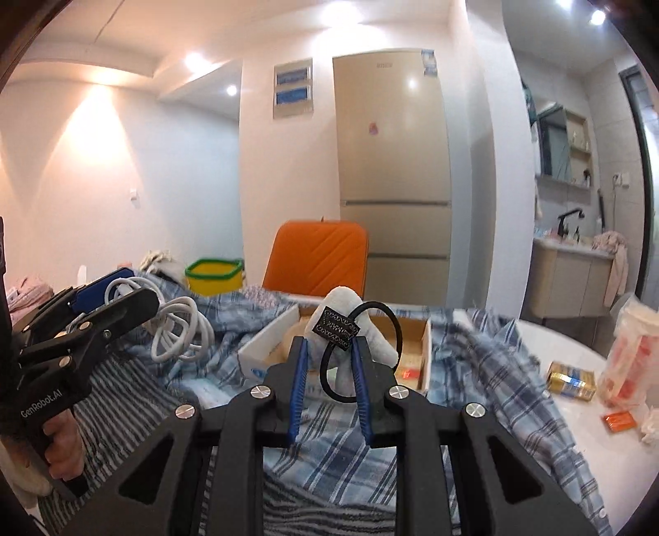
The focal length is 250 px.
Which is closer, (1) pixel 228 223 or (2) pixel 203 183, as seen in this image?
(2) pixel 203 183

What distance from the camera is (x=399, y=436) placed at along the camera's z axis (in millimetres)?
61

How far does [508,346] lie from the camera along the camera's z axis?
32.7cm

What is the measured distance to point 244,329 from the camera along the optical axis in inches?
16.87

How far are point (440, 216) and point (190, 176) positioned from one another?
2859mm

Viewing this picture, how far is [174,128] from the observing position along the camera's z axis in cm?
219.6

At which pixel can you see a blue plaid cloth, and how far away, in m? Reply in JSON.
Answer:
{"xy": [486, 392], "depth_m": 0.255}

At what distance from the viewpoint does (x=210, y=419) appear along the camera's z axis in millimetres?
63

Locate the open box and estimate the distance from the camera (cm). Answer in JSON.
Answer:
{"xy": [412, 342], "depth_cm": 40.3}

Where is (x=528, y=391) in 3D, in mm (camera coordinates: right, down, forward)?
(235, 134, 206)

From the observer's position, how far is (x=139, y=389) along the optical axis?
228 mm

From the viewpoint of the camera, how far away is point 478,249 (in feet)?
4.388

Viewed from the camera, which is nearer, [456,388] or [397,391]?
[397,391]

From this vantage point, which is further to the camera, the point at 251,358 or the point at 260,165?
the point at 260,165

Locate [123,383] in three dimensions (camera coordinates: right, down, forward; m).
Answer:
(-0.264, 0.135, 0.221)

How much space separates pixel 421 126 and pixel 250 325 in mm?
1092

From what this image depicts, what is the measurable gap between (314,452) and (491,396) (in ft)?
0.731

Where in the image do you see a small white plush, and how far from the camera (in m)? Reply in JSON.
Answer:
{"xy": [350, 326], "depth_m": 0.120}

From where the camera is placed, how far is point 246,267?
2.038m

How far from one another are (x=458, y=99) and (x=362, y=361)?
74.97 inches
